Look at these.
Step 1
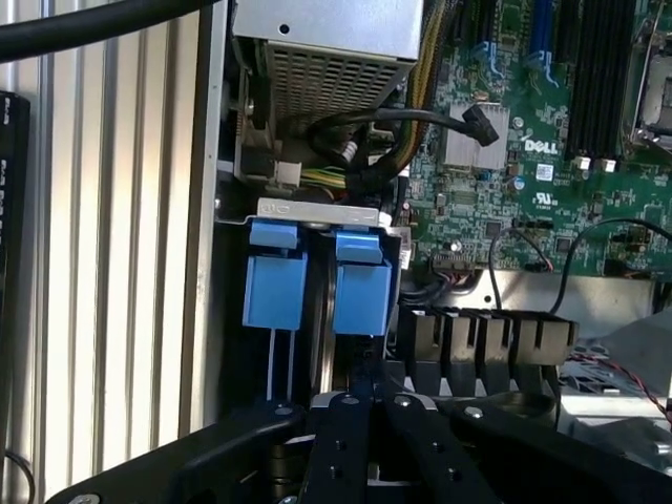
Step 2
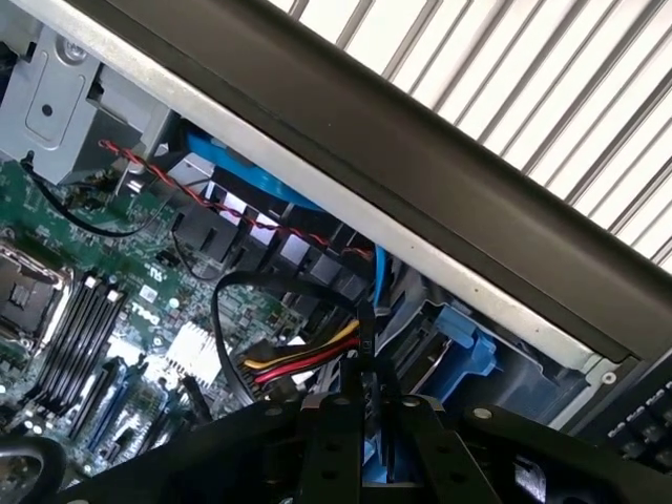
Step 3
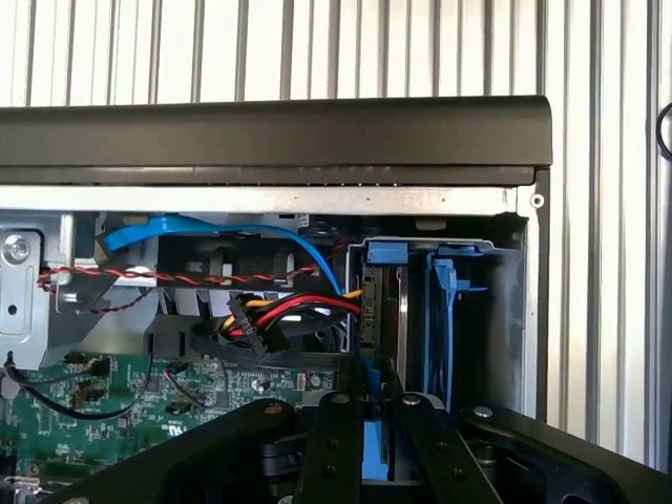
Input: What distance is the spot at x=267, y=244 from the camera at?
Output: The depth is 9.1 in.
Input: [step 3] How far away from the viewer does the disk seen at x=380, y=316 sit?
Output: Somewhere near 6.7 in.
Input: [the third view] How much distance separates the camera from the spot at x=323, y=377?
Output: About 12.0 in from the camera.
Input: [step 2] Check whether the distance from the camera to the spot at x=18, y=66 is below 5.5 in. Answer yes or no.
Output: No.
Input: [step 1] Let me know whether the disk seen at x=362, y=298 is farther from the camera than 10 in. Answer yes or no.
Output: No.
